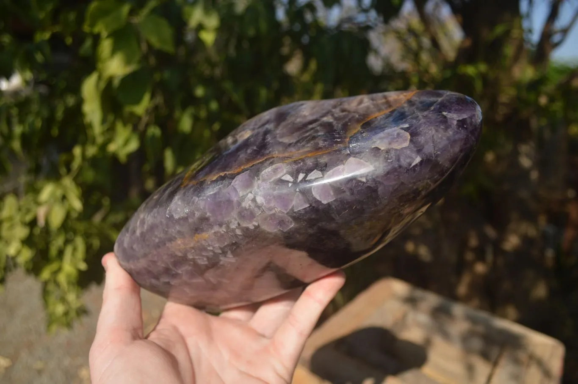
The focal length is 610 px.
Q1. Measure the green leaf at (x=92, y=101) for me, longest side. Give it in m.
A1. 0.065 meters

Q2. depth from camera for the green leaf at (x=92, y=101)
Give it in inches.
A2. 25.2 inches

